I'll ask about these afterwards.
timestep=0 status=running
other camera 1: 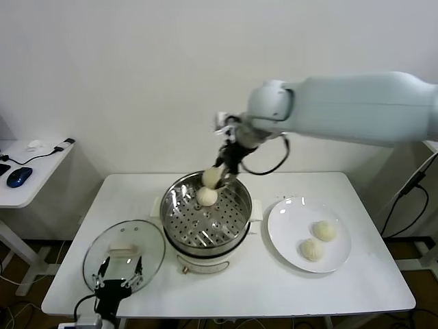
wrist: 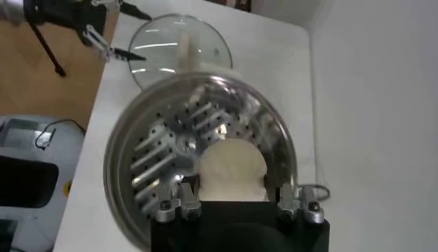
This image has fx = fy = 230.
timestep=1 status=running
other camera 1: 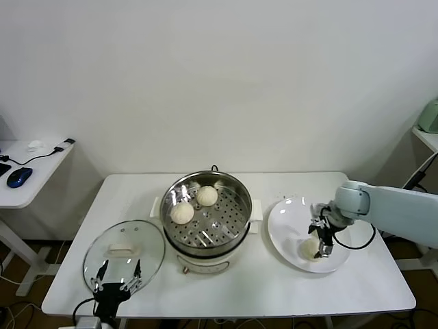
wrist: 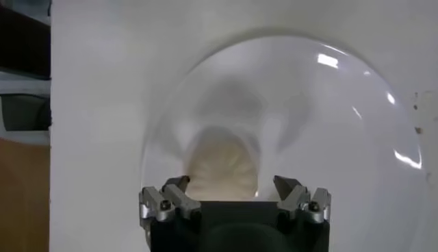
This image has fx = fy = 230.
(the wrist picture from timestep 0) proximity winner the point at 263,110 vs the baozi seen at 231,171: The baozi seen at 231,171
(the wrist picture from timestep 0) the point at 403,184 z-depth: 398 mm
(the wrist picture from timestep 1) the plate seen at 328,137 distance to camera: 273 mm
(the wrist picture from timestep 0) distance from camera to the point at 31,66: 1279 mm
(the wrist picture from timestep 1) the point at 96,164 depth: 253 mm
